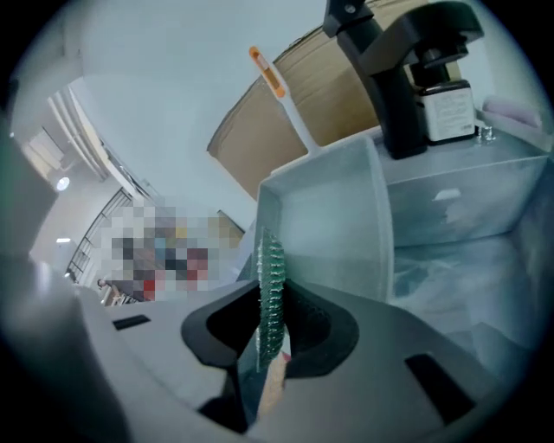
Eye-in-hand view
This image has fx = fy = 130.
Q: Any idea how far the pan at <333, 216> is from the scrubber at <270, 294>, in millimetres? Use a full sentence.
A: A straight line from the pan at <333, 216> to the scrubber at <270, 294> would be 107 mm long.
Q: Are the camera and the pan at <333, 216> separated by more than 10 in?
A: no
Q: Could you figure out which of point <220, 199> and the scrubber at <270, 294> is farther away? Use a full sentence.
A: Out of point <220, 199> and the scrubber at <270, 294>, the one further from the camera is point <220, 199>.
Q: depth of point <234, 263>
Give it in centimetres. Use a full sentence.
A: From where the picture was taken, point <234, 263> is about 19.3 cm away.
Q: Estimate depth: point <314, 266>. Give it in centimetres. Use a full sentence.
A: Point <314, 266> sits 14.6 cm from the camera.
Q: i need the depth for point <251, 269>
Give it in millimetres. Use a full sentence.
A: The estimated depth of point <251, 269> from the camera is 175 mm.
